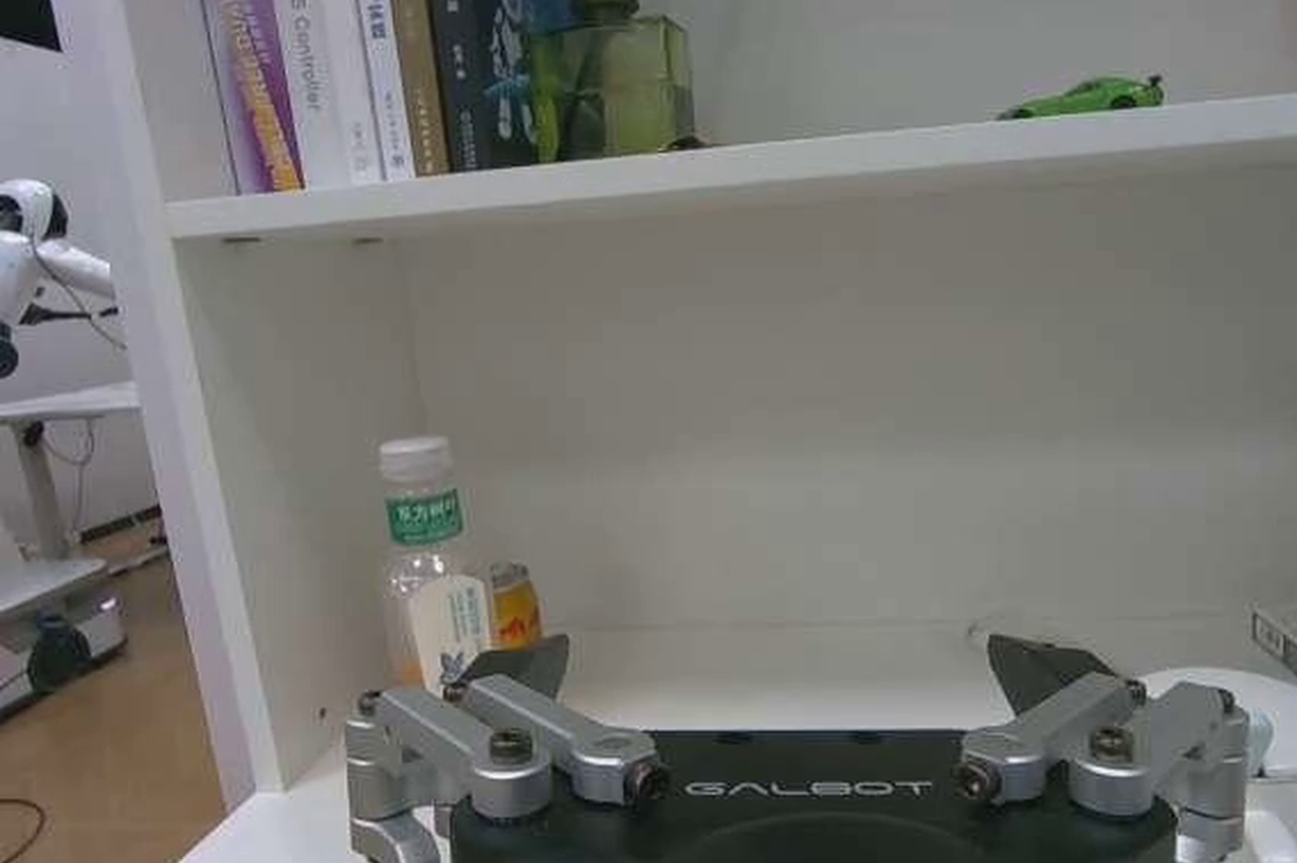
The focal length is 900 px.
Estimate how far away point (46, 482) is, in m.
3.224
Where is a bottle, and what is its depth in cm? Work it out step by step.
Pixel: (439, 610)
Edge pixels: (386, 566), (468, 561)
Apparent size = sqrt((468 - 386)^2 + (566 - 561)^2) = 82 px
Actual size ≈ 4.7 cm
Depth = focal length * actual size / apparent size = 900 * 4.7 / 82 = 51.6 cm
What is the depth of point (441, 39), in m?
0.481
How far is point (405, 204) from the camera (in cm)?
45.1
